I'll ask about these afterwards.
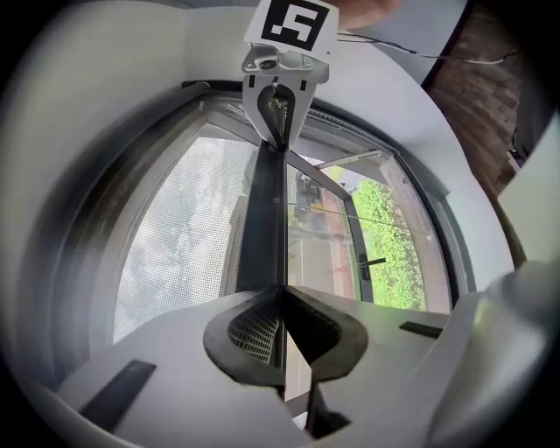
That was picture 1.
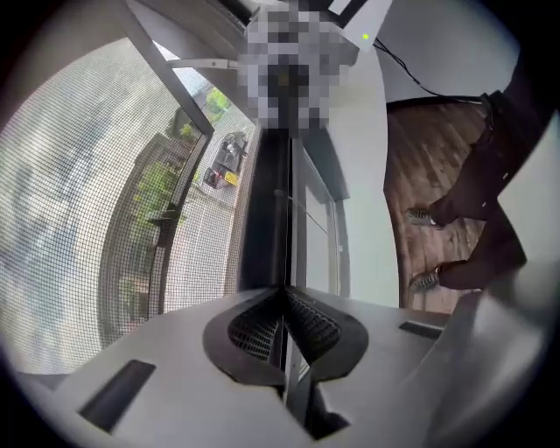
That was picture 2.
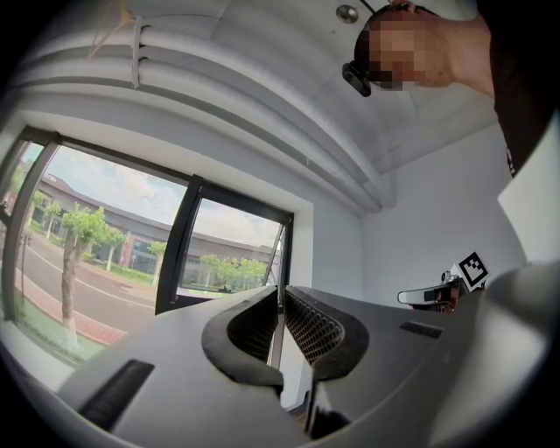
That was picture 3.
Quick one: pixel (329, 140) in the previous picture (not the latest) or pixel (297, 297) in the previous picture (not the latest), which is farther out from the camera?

pixel (329, 140) in the previous picture (not the latest)

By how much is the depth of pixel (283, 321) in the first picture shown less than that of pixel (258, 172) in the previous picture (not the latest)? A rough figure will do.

4 centimeters

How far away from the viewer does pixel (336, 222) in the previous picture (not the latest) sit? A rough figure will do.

93 centimeters

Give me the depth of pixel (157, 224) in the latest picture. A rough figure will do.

69 centimeters

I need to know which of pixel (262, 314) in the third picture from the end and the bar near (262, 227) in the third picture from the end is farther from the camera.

the bar near (262, 227) in the third picture from the end

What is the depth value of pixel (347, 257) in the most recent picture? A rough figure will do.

120 centimeters

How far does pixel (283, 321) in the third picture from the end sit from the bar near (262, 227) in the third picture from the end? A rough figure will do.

9 centimeters

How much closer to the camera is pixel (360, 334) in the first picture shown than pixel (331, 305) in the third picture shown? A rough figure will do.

3 centimeters

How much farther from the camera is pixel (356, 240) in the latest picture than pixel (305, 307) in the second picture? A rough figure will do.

133 centimeters

